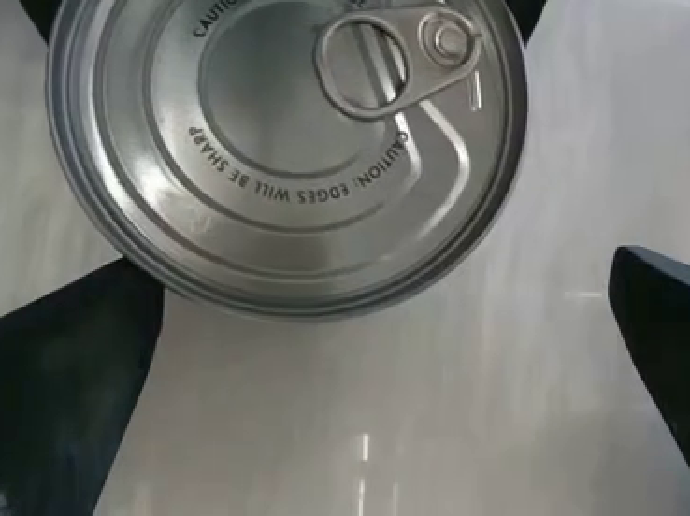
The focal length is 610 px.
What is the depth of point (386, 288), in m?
0.087
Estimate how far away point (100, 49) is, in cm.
8.8
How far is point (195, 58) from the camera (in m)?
0.091
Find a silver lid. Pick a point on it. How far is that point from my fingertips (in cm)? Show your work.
Where the fingertips would meet: pixel (404, 283), depth ≈ 10.9 cm
Silver lid: pixel (287, 79), depth ≈ 9.2 cm
Forward = object depth - fingertip depth = 9.2 - 10.9 = -1.7 cm
Right of the fingertips ≈ -1.9 cm
Down from the fingertips ≈ -3.4 cm
Total distance = √(forward² + right² + down²) = √((-1.7)² + (-1.9)² + (-3.4)²) = 4.2 cm
